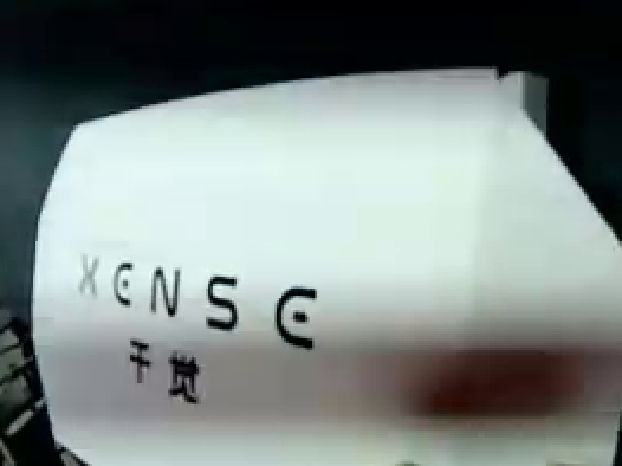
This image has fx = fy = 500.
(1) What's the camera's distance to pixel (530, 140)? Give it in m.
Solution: 0.102 m.
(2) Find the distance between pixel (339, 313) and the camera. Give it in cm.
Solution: 12.4 cm.
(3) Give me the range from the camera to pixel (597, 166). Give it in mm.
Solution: 125 mm.
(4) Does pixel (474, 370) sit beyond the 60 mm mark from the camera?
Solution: Yes.
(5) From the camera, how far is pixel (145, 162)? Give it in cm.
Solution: 17.7 cm.
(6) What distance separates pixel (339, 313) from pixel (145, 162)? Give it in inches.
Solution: 3.9 in.
